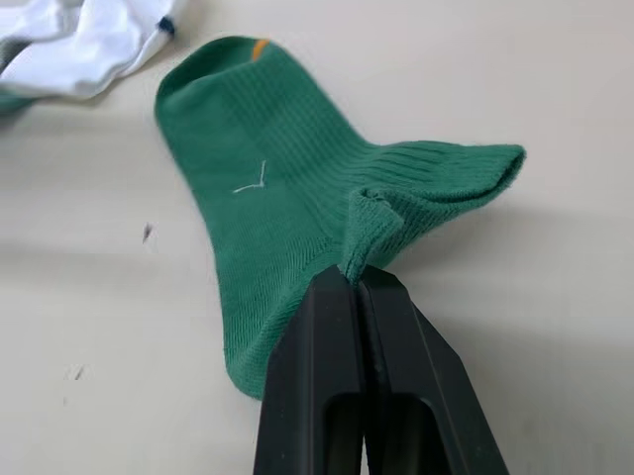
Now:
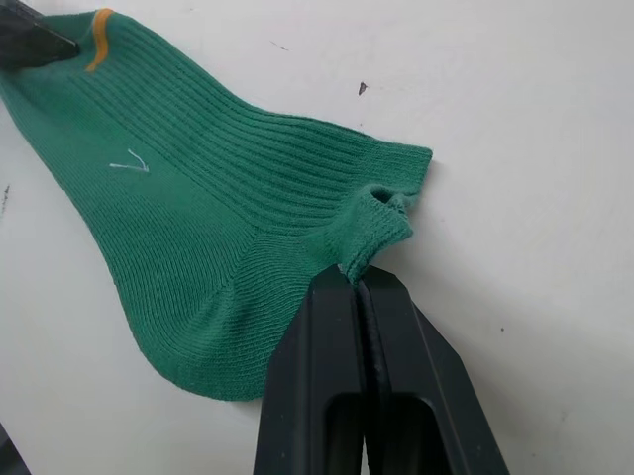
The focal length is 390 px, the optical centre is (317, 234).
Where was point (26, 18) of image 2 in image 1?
out of view
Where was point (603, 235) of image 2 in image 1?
hidden
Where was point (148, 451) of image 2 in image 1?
out of view
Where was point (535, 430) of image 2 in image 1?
out of view
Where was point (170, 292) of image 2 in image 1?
moved
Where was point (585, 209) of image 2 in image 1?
hidden
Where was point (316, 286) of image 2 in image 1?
on the gripper
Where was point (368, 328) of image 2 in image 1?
on the gripper
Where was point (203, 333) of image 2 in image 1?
moved
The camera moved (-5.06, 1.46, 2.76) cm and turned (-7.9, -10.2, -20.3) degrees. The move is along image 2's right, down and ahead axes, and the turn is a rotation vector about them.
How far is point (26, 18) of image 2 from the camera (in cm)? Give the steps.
Match in image 1: out of view, so can't triangulate
Depth ~ 17.8 cm
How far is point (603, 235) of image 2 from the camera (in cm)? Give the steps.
Match in image 1: hidden, so can't triangulate
Depth ~ 10.3 cm
